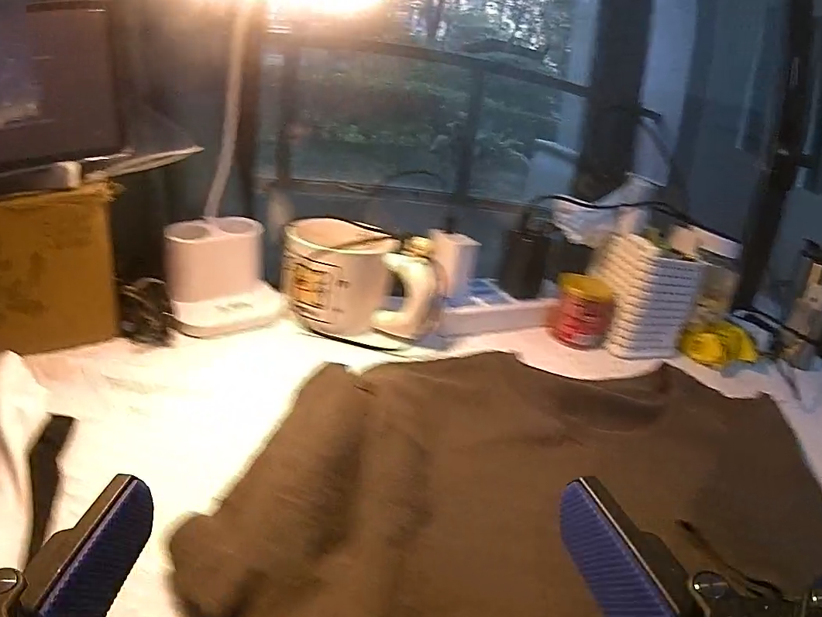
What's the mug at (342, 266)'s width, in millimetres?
about 133 millimetres
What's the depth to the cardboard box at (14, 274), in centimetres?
about 28.1 centimetres
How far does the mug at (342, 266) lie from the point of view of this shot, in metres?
about 0.386 metres
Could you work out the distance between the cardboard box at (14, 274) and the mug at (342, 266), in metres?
about 0.261 metres
